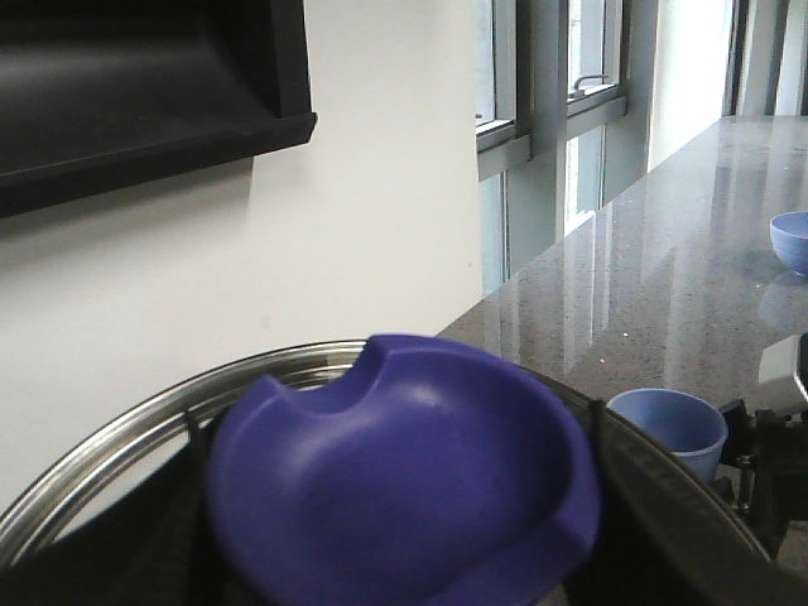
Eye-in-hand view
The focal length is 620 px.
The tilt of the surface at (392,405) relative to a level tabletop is 35 deg.
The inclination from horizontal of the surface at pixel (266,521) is 39 deg.
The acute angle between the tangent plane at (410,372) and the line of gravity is 31 deg.
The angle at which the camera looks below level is 24 deg.
